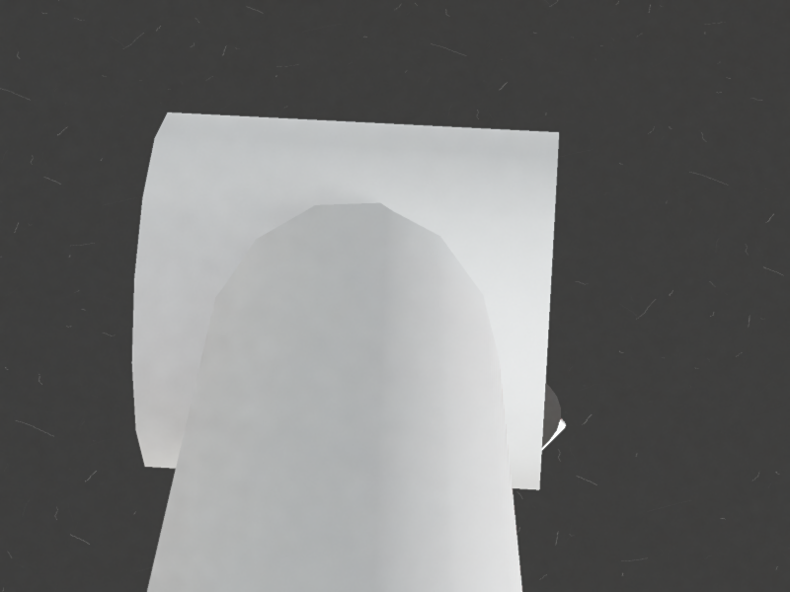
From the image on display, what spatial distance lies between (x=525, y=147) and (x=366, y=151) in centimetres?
4.3

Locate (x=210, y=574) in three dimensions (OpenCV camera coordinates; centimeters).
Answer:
(-3.3, 5.1, 47.3)

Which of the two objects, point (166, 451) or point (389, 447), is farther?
point (166, 451)

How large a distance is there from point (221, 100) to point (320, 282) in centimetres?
221.3

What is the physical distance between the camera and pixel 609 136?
2775mm

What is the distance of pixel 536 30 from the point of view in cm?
289.1

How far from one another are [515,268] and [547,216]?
17 mm

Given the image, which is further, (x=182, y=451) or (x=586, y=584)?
(x=586, y=584)

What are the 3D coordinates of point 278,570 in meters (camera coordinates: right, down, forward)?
(-0.020, 0.048, 0.460)

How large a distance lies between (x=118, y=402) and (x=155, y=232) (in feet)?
6.10

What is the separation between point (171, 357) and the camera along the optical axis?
68.4cm

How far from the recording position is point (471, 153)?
0.70 metres

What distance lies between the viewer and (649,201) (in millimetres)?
2709

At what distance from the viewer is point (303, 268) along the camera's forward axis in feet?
2.08

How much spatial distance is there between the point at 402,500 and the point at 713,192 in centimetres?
224.9

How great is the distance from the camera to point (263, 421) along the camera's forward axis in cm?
53.9

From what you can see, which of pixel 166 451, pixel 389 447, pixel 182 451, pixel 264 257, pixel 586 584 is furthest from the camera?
pixel 586 584

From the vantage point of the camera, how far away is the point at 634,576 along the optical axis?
2.38 metres

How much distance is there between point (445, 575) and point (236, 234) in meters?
0.23

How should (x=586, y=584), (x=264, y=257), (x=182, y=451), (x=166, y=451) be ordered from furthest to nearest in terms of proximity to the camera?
1. (x=586, y=584)
2. (x=166, y=451)
3. (x=264, y=257)
4. (x=182, y=451)

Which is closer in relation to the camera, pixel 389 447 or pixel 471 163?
pixel 389 447

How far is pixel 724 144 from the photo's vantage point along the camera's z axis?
2766 mm

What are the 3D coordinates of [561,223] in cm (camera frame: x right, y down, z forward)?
(17.1, -7.5, 268.8)
